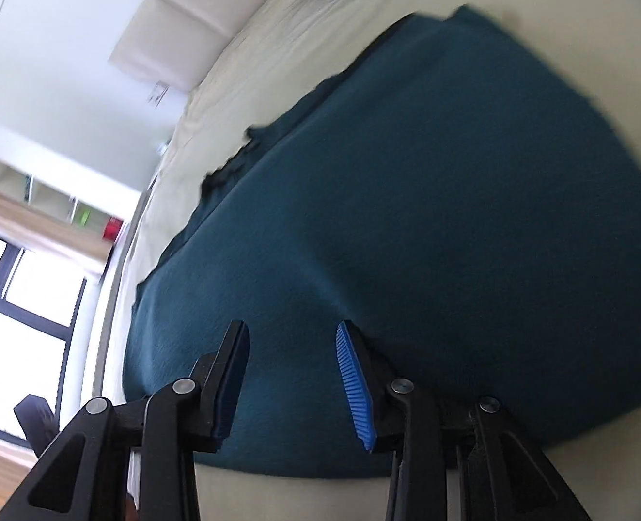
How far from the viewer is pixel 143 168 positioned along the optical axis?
1754 millimetres

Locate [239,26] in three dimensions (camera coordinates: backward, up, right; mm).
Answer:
(-1140, 1192, -381)

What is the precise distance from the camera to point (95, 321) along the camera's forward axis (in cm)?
154.5

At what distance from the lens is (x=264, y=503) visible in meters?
0.107

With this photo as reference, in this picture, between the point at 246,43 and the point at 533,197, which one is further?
the point at 246,43

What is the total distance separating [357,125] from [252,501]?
0.212 meters

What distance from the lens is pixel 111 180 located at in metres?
1.584

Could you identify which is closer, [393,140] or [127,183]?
[393,140]

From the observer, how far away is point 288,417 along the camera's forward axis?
121mm

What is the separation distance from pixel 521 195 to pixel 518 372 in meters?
0.057

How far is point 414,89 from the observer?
135mm

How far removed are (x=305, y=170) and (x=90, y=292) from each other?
261.3 cm

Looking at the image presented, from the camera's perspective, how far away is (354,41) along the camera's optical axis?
0.673ft

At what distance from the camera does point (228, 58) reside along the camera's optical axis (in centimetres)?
97.4

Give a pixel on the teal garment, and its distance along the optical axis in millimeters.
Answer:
(445, 209), 105 millimeters

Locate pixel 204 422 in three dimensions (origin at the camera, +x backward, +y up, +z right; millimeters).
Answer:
(-63, -41, -28)

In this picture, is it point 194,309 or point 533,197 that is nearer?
point 533,197
